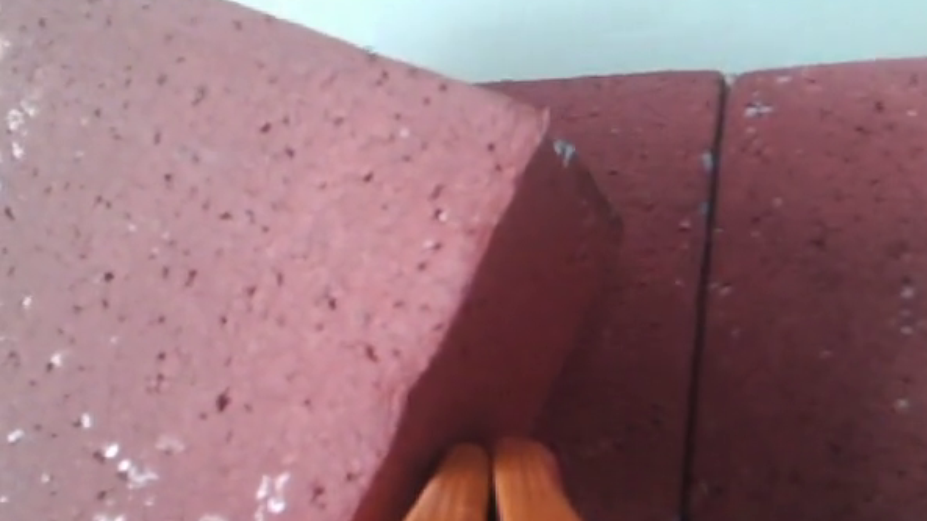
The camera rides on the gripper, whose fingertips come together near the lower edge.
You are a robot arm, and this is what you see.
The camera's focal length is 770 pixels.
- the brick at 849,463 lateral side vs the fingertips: right
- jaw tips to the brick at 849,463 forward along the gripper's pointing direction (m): 0.035
